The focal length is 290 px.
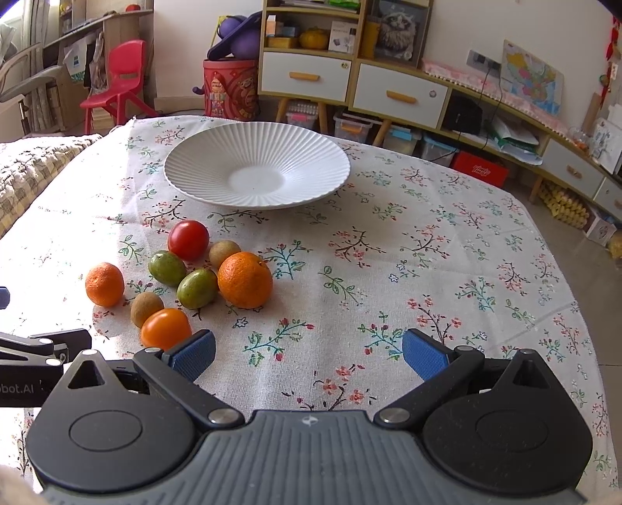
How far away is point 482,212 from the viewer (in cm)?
37.9

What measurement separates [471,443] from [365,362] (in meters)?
0.161

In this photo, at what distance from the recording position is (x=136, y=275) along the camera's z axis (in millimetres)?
225

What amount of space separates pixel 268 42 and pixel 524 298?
1.223 metres

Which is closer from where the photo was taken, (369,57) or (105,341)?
(105,341)

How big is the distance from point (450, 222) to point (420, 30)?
1.194m

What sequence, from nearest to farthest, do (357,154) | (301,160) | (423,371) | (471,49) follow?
(423,371)
(301,160)
(357,154)
(471,49)

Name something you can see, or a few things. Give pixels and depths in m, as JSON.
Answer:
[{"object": "brown kiwi", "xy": [224, 253], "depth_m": 0.231}, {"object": "big orange", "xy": [245, 280], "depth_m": 0.200}, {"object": "smaller orange", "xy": [104, 284], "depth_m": 0.185}, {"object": "white ribbed plate", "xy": [194, 155], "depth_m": 0.320}, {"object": "orange tomato", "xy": [165, 328], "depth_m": 0.170}]

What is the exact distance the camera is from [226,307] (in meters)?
0.219

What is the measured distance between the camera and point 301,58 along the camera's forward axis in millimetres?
937

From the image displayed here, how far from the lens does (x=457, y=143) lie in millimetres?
1103

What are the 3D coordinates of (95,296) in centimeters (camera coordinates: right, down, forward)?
(-16.8, 2.5, 18.3)

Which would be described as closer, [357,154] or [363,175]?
[363,175]

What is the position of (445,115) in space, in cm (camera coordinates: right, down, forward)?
(57.3, -61.9, 99.8)

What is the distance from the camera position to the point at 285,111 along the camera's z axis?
3.820 ft

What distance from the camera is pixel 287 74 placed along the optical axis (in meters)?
0.999

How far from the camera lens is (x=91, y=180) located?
1.024 feet

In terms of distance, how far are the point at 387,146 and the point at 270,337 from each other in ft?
3.982
